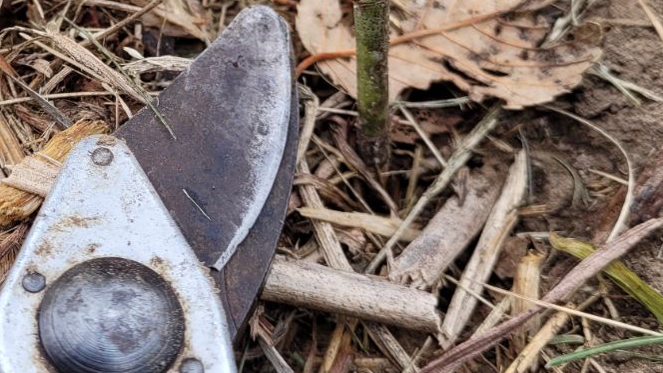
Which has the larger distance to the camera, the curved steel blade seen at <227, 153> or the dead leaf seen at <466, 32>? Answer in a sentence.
The farther one is the dead leaf.
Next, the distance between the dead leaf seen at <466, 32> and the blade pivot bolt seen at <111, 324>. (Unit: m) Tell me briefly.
~0.087 m
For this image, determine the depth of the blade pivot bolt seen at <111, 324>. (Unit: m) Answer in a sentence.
It's 0.201 m away.
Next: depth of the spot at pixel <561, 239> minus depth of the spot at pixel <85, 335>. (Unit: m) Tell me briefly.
by 0.037 m
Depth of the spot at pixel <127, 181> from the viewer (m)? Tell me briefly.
Depth: 0.213 m.
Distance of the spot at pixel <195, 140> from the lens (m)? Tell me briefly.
Maybe 0.218 m.
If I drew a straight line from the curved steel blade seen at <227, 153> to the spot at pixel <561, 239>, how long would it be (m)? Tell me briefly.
Best guess: 0.060 m.
